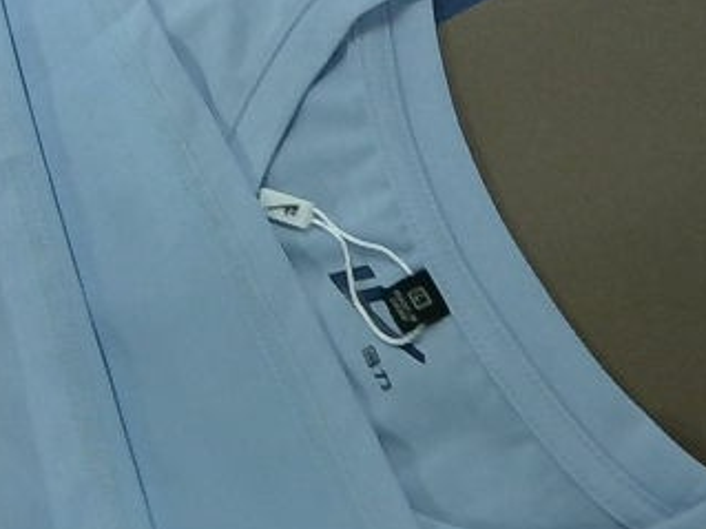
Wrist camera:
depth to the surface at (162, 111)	322 millimetres
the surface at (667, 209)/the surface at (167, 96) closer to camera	the surface at (667, 209)
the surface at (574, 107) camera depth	278 millimetres
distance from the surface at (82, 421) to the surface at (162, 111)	98 millimetres
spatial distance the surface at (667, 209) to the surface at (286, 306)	112 millimetres
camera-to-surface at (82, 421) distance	324 millimetres
